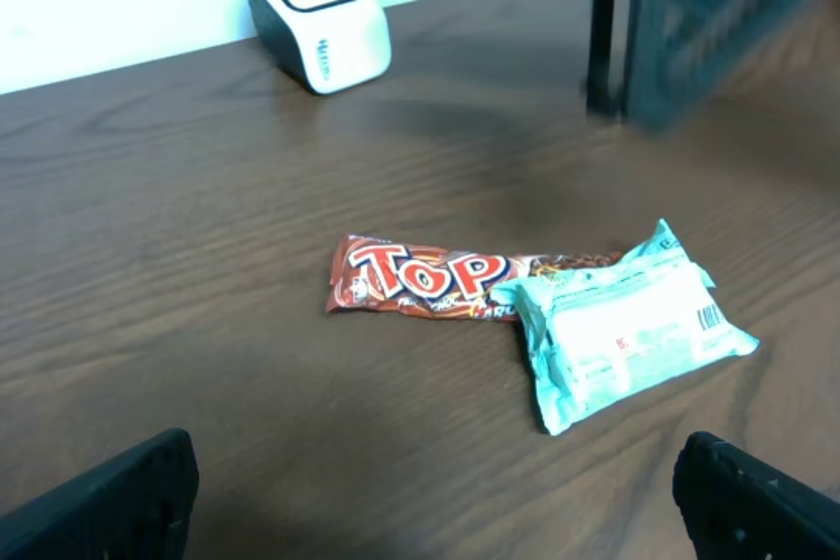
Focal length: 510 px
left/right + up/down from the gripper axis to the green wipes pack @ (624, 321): 0.093 m right, 0.053 m down
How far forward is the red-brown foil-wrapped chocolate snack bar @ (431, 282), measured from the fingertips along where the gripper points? 0.175 m
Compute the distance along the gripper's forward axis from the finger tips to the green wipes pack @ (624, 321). 0.141 m
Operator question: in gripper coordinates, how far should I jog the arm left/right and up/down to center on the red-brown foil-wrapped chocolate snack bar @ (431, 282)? 0.001 m left, 0.049 m down
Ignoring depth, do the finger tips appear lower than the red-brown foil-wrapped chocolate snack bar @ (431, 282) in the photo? yes
